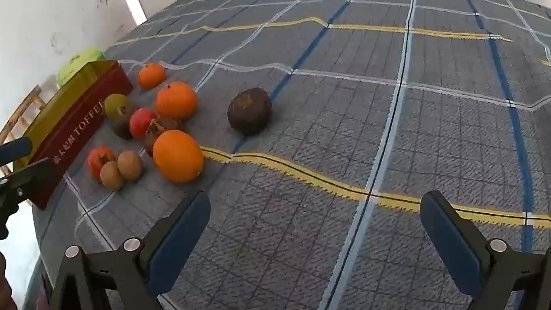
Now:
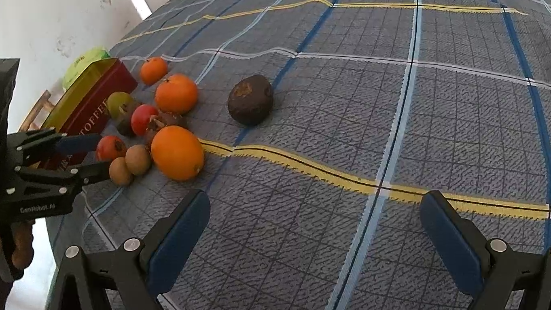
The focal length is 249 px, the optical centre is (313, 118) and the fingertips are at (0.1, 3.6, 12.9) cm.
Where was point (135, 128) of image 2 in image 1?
[134, 130]
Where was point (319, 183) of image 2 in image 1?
[314, 190]
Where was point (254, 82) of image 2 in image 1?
[255, 94]
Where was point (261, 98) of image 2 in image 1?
[261, 109]
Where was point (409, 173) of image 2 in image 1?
[396, 183]
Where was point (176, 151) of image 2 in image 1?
[178, 154]
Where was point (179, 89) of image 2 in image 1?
[180, 95]
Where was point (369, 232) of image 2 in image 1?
[359, 234]
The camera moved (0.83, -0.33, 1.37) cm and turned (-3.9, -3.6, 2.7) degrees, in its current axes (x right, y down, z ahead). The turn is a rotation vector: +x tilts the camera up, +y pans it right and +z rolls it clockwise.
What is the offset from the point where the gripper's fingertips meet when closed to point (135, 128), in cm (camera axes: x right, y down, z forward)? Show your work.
Same point in image 1: (134, 130)
Lens distortion: noticeable, but triangulation still works here
Corrected for the turn = (134, 130) rotated by (3.9, 3.6, -2.7) degrees = (157, 121)
Disparity in x = 157 - 135 = 22 px
Pixels from centre = 157 - 313 = -156 px
Depth = (focal length * move right - pixels from centre * move ahead) / disparity = (249 * 0.83 - (-156) * 1.37) / 22 = (206.67 - (-213.72)) / 22 = 420.39 / 22 = 19.1 cm
Right of the camera: about -16.7 cm
Down from the camera: about 0.9 cm
Offset = (right, down, depth) - fingertips = (-16.7, 0.9, 19.1) - (0.1, 3.6, 12.9) = (-16.8, -2.7, 6.2) cm
Between the fingers? no
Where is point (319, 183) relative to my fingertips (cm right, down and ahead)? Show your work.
Same point in image 1: (314, 190)
Lens distortion: small
Corrected for the turn = (314, 190) rotated by (3.9, 3.6, -2.7) degrees = (332, 172)
Disparity in x = 332 - 319 = 13 px
Pixels from centre = 332 - 313 = 19 px
Depth = (focal length * move right - pixels from centre * move ahead) / disparity = (249 * 0.83 - 19 * 1.37) / 13 = (206.67 - 26.03) / 13 = 180.64 / 13 = 13.9 cm
Right of the camera = (x - centre x) * depth / focal length = (319 - 313) * 13.9 / 249 = 0.3 cm
Down from the camera = (y - centre y) * depth / focal length = (183 - 118) * 13.9 / 249 = 3.6 cm
Offset = (right, down, depth) - fingertips = (0.3, 3.6, 13.9) - (0.1, 3.6, 12.9) = (0.2, 0.0, 1.0) cm
Between the fingers? maybe
